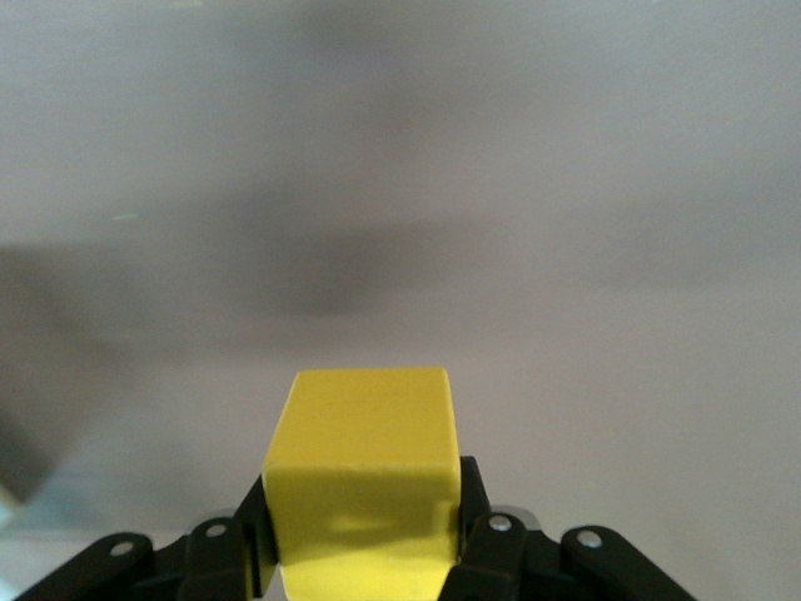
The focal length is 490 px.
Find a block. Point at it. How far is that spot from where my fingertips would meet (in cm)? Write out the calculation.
Where the fingertips would meet: at (371, 478), depth ≈ 16.4 cm
Block: at (363, 478), depth ≈ 12.0 cm
Forward = object depth - fingertip depth = 12.0 - 16.4 = -4.4 cm
Right of the fingertips ≈ 0.1 cm
Down from the fingertips ≈ -1.6 cm
Distance = sqrt(forward^2 + right^2 + down^2) = sqrt((-4.4)^2 + 0.1^2 + (-1.6)^2) = 4.7 cm
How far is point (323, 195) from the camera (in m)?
0.281
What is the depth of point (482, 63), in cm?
22.9
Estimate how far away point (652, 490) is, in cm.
38.3
